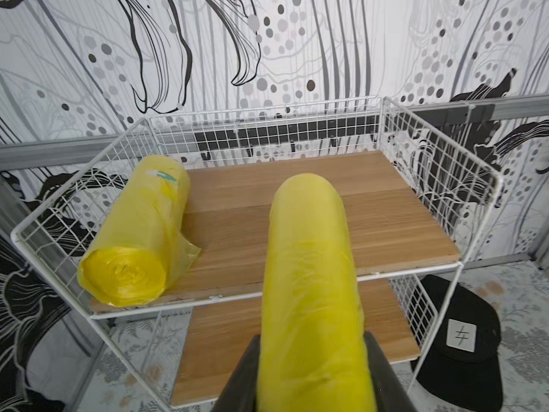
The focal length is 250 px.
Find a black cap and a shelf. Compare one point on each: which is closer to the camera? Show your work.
Black cap: pixel (458, 347), depth ~ 49.7 cm
Shelf: pixel (373, 215), depth ~ 24.9 cm
Compare the depths: 24.9 < 49.7
Answer: shelf
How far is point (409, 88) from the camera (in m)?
0.450
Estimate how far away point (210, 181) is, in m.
0.314
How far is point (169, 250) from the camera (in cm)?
18.5
